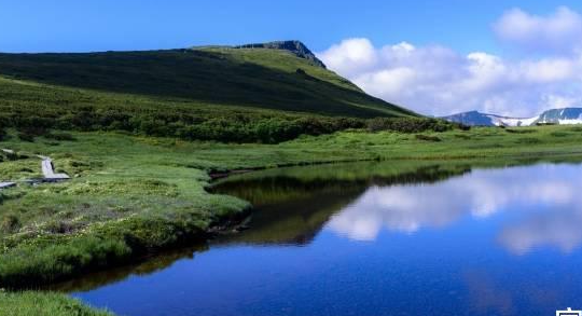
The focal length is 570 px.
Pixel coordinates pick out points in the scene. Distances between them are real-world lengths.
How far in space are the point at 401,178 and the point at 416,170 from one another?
10747mm

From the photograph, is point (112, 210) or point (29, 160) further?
point (29, 160)

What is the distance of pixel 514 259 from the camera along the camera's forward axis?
88.8ft

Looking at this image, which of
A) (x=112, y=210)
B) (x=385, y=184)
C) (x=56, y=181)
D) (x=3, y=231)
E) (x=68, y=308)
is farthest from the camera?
(x=385, y=184)

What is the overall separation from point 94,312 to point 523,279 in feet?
54.3

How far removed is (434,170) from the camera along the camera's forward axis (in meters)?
76.6

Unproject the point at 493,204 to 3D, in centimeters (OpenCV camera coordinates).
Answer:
(1587, 364, 4518)

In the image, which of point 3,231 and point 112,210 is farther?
point 112,210

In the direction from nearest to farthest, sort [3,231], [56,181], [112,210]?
[3,231]
[112,210]
[56,181]

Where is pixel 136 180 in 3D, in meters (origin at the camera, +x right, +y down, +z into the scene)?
(-13.61, 1.99, 49.74)

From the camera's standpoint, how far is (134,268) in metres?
26.6

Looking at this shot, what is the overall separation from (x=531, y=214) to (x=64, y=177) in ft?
122

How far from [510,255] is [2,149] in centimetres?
6649

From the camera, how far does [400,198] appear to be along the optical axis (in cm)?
4996

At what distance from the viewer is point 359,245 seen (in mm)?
31282

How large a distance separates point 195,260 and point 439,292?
484 inches

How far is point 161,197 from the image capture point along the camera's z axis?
131 ft

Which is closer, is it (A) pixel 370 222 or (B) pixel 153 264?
(B) pixel 153 264

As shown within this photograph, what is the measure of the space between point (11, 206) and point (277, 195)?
2648cm

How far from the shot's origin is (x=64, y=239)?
26597 millimetres

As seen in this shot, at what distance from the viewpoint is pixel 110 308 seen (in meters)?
20.7

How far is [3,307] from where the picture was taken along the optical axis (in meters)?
16.7

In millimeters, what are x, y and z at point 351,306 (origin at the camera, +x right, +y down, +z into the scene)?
(2155, 5277, 20324)
